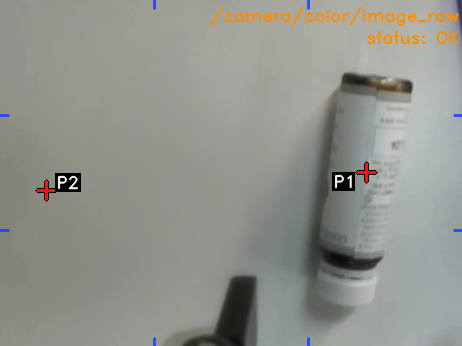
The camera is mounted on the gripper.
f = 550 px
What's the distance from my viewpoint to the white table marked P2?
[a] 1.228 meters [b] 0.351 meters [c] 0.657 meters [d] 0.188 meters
d
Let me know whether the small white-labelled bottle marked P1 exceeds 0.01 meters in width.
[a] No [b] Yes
b
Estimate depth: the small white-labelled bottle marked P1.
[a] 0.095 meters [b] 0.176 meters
b
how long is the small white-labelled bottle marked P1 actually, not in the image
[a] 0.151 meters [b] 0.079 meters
b
